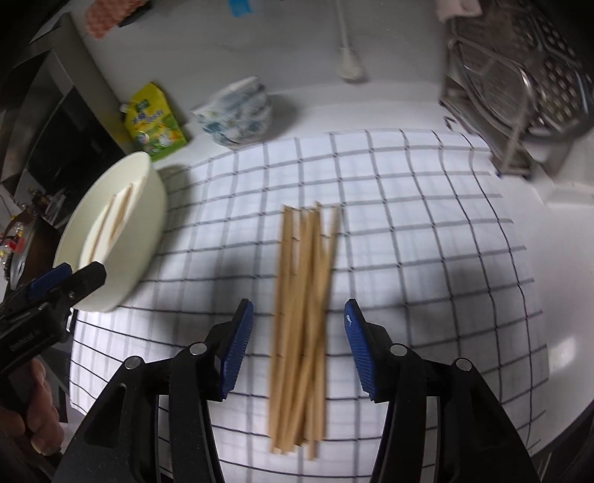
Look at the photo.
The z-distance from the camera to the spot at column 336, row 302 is 20 centimeters.
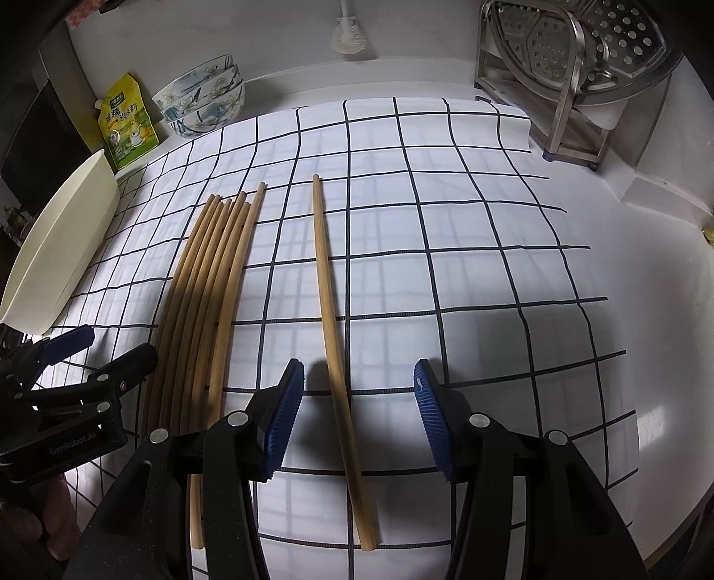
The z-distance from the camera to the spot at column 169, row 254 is 18 centimeters.
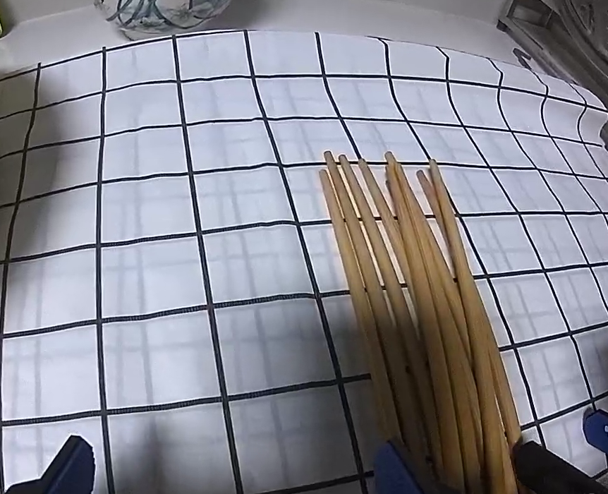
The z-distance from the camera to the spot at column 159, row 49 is 25 centimeters.
